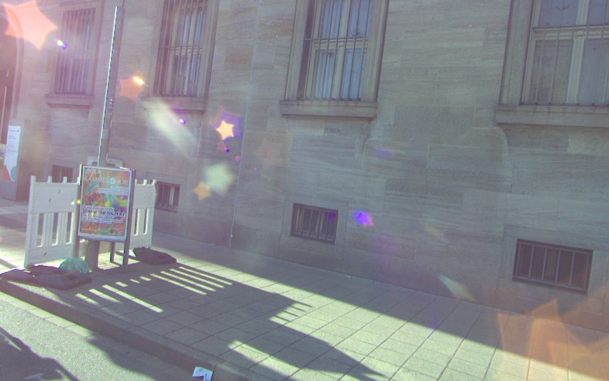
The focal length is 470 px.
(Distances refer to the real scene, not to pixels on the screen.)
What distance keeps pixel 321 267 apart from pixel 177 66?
16.4 feet

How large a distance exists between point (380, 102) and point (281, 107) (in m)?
1.67

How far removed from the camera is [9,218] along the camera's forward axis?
899 cm

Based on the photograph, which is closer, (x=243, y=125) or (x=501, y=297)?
(x=501, y=297)

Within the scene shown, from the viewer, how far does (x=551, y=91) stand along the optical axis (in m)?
6.45

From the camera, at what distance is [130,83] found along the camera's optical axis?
9662 millimetres

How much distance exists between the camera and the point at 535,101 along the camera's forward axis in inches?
257

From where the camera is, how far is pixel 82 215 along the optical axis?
18.4 feet

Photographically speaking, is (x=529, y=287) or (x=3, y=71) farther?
(x=3, y=71)

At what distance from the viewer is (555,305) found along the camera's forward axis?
6032 mm

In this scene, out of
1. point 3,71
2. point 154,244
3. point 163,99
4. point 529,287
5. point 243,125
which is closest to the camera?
point 529,287

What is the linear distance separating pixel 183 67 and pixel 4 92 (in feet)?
28.0

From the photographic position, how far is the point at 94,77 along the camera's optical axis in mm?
10249

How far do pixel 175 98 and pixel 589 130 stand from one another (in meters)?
6.78

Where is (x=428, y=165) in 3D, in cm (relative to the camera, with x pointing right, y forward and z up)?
(176, 680, 34)

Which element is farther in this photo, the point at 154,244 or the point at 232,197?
the point at 232,197

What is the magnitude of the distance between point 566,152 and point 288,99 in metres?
4.11

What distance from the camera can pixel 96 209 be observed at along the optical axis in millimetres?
5610

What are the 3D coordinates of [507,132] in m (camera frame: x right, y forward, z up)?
(2.67, 6.35, 0.73)

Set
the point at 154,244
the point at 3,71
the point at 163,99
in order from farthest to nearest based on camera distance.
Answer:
the point at 3,71 > the point at 163,99 > the point at 154,244

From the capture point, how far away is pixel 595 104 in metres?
6.19

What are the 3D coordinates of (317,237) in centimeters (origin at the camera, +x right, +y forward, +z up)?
(20, 760, -73)

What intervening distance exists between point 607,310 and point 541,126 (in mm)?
2248
